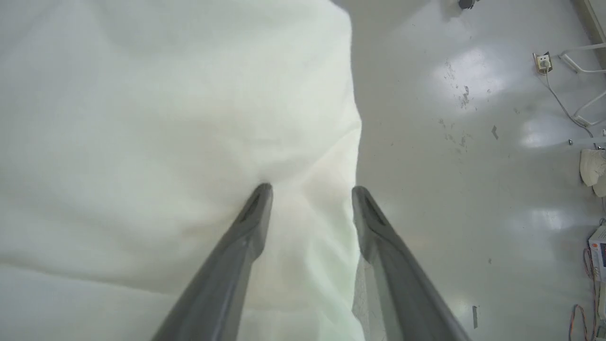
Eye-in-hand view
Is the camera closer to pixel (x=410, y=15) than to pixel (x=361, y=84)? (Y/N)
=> N
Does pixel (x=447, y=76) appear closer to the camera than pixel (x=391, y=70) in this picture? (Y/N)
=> N
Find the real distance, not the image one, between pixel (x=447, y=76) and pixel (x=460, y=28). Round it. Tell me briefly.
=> About 11 in.
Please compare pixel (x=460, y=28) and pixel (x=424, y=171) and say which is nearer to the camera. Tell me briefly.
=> Pixel (x=424, y=171), by the look of it.
